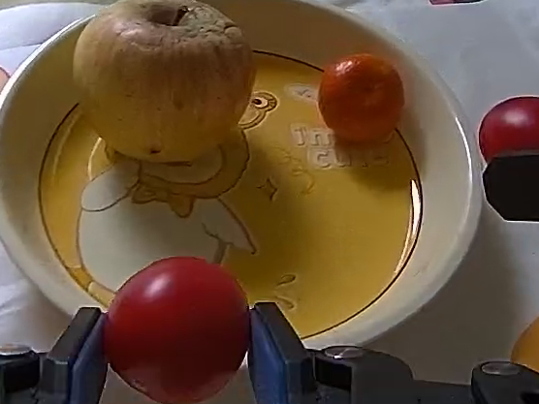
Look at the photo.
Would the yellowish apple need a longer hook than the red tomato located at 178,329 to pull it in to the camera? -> yes
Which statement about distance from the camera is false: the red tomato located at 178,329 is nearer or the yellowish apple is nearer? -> the yellowish apple is nearer
